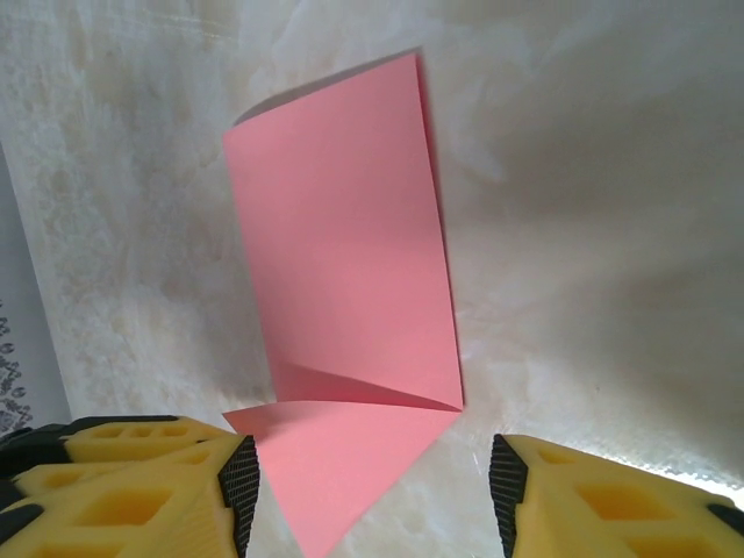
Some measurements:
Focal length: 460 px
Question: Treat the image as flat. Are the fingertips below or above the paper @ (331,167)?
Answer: Below.

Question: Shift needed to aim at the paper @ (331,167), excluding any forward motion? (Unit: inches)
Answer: 0.5 inches to the left, 1.6 inches up.

